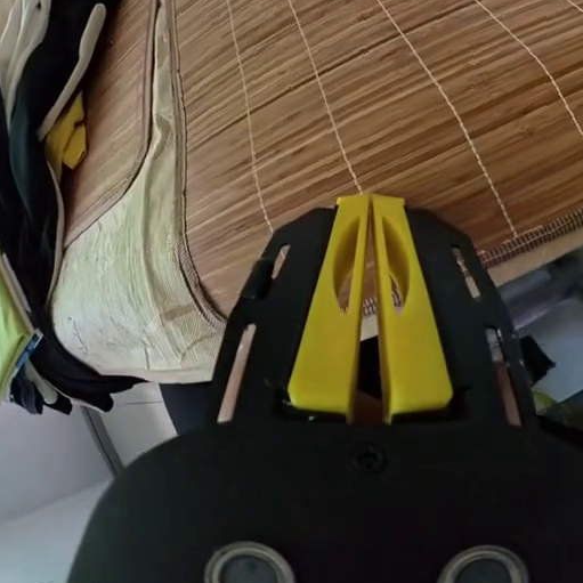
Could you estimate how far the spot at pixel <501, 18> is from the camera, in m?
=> about 0.119 metres
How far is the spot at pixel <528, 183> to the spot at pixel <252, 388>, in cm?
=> about 15.8 centimetres
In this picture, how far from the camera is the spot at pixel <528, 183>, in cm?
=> about 12.8 centimetres
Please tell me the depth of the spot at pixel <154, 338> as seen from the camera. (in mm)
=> about 266 millimetres
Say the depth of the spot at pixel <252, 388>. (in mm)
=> about 72 millimetres
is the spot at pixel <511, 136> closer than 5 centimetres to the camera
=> no
